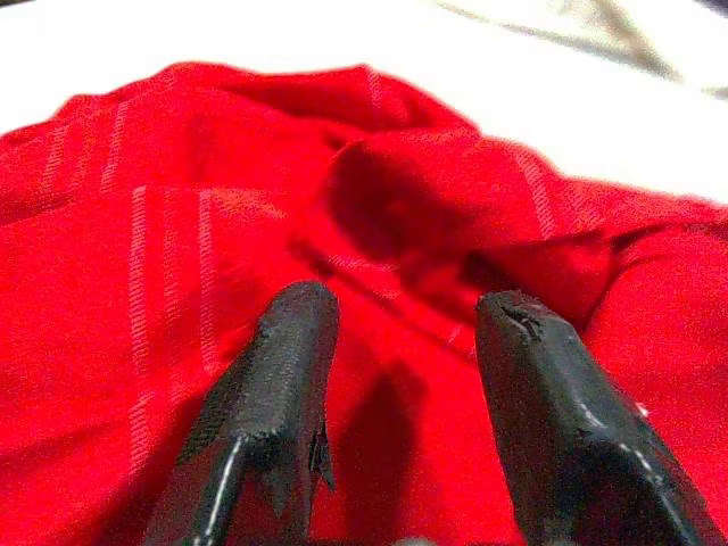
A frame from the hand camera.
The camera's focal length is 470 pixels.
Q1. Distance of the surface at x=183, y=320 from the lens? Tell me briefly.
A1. Around 11cm.

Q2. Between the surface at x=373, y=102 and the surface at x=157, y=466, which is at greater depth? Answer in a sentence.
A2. I'd go with the surface at x=373, y=102.

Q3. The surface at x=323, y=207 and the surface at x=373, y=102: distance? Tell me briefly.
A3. 4cm

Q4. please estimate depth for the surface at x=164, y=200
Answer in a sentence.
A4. It's roughly 11cm from the lens.

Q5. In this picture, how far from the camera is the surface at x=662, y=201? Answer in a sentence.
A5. The surface at x=662, y=201 sits about 15cm away.

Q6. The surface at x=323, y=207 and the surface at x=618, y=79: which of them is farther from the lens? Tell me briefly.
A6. Looks like the surface at x=618, y=79.

